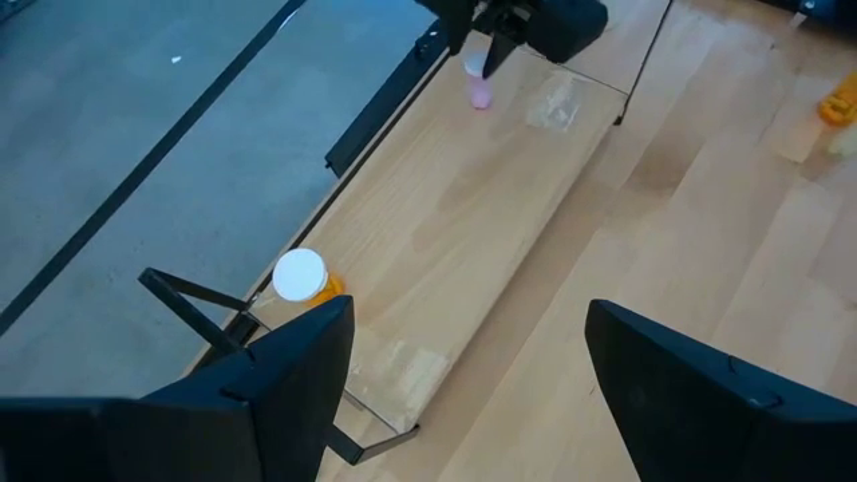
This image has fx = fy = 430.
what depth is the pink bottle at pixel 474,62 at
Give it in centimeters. 43.7
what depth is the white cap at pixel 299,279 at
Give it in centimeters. 36.5
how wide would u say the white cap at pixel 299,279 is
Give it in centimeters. 4.6
